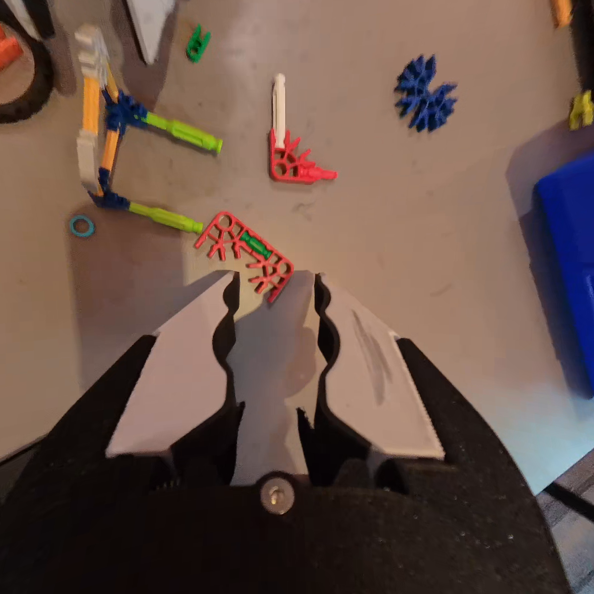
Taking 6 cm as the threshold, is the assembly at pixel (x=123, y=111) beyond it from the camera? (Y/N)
Y
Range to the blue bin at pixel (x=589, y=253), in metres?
0.185 m from the camera.
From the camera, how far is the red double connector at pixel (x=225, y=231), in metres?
I'd estimate 0.145 m.
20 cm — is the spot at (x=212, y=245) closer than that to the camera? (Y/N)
Y
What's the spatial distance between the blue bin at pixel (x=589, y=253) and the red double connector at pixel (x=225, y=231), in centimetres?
~21.2 cm
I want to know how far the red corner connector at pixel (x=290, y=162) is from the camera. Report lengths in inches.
Roughly 6.2 in.
